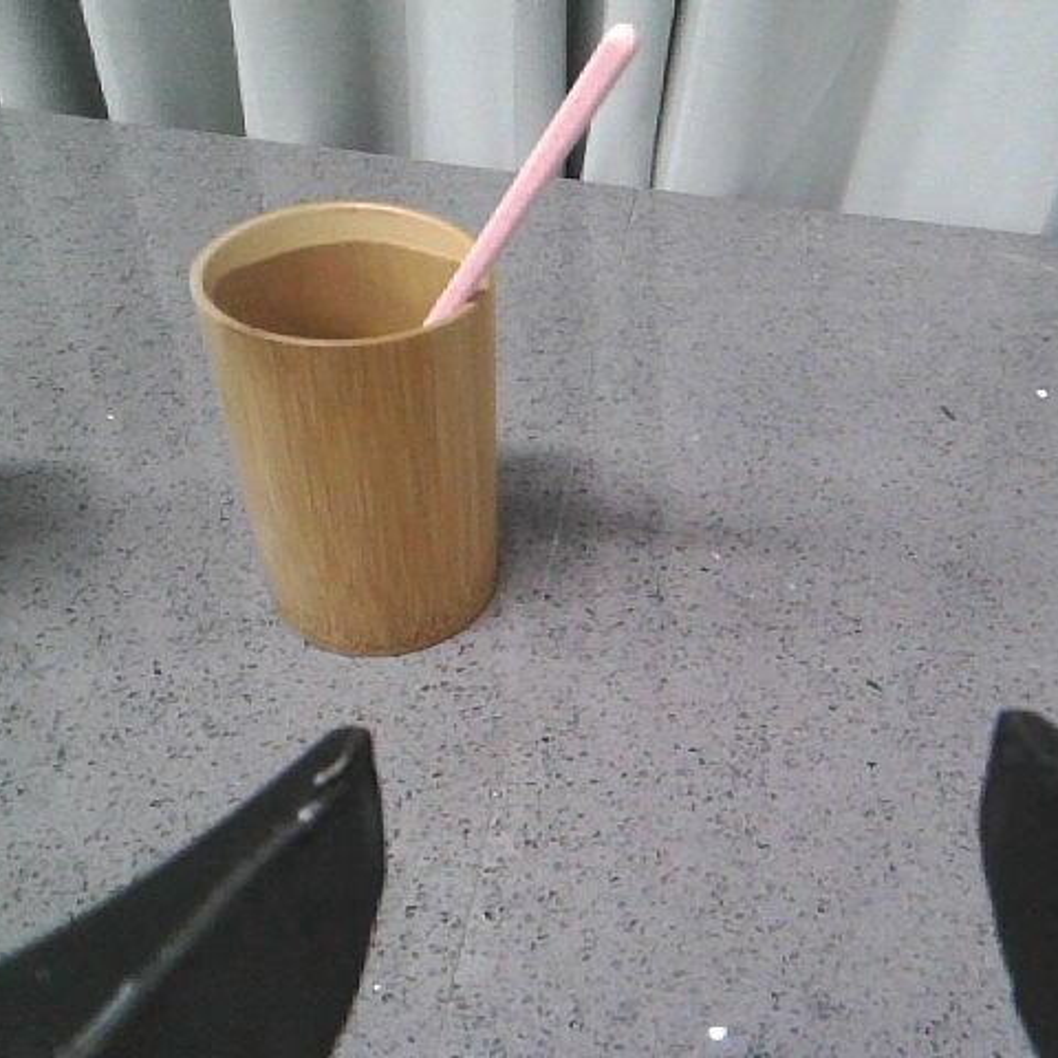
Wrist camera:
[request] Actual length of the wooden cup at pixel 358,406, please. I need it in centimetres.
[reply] Maybe 14.5 centimetres.
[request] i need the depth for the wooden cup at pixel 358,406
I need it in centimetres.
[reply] About 29.6 centimetres.
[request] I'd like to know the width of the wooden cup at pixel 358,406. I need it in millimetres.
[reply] 77 millimetres or so.
